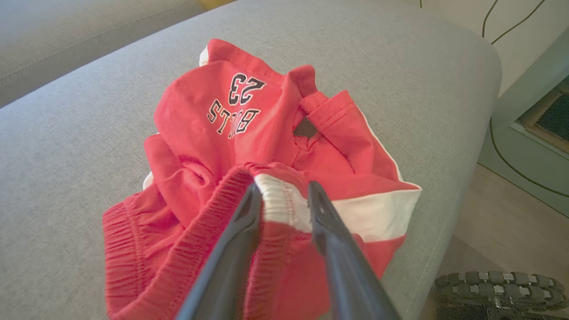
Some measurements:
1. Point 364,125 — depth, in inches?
around 6.8 in
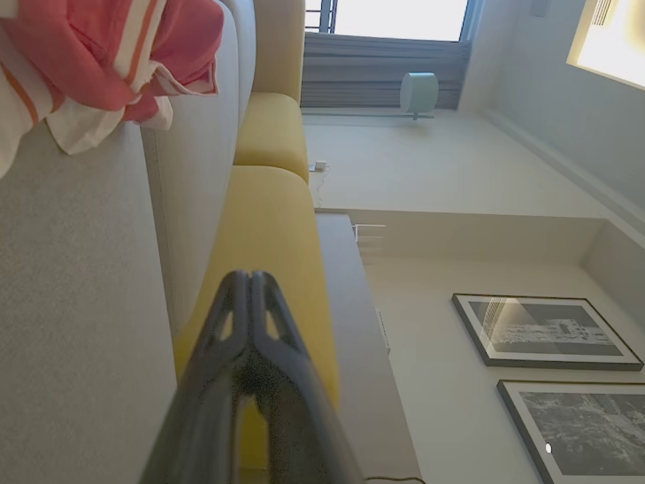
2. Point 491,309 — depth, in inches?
around 75.9 in
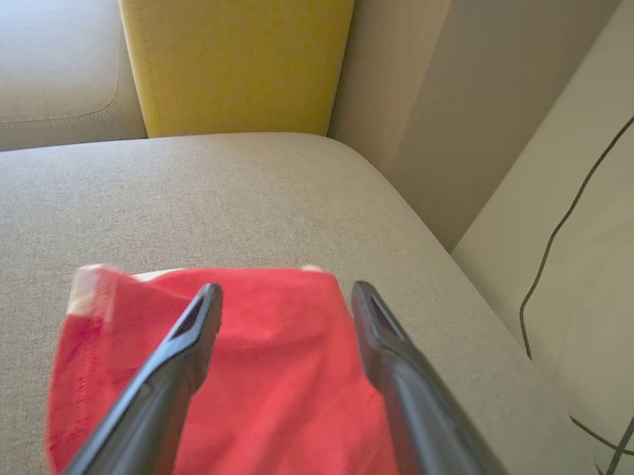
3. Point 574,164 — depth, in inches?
around 17.8 in
